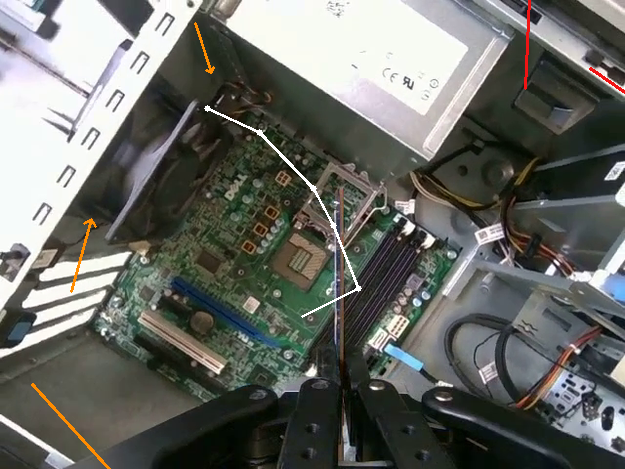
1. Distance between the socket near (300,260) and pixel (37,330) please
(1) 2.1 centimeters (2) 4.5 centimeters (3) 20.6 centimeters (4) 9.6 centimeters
(3) 20.6 centimeters
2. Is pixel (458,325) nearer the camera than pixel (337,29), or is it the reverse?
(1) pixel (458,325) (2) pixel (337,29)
(2) pixel (337,29)
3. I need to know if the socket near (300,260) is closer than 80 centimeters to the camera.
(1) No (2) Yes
(2) Yes
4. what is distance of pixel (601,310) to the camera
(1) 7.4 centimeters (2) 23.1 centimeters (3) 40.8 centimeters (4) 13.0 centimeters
(2) 23.1 centimeters
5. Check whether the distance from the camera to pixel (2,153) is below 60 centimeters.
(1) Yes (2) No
(1) Yes
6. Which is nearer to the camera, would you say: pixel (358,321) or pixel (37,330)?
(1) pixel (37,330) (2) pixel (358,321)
(1) pixel (37,330)
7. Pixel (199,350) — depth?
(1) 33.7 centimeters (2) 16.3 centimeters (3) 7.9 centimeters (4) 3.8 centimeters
(1) 33.7 centimeters
